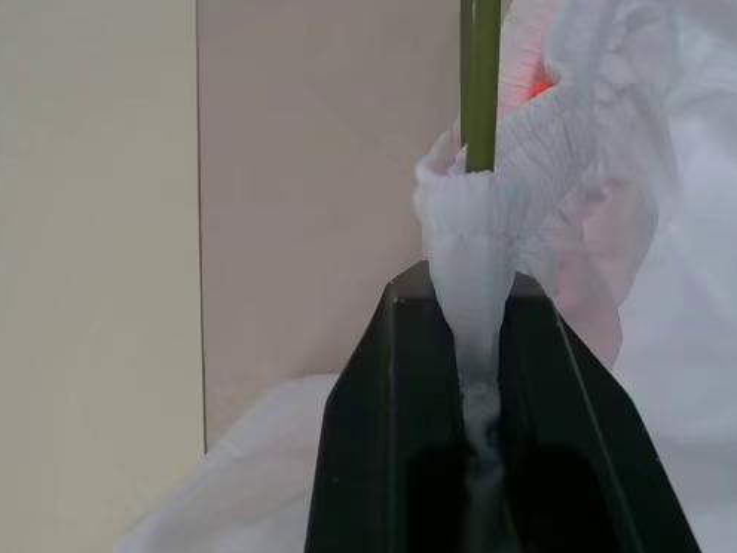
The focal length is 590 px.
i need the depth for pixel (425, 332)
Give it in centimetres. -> 6.6 centimetres.
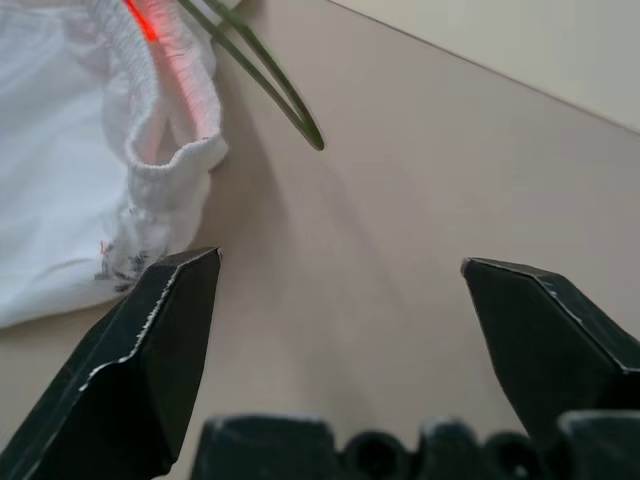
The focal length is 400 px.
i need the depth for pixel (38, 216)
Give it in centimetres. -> 24.8 centimetres.
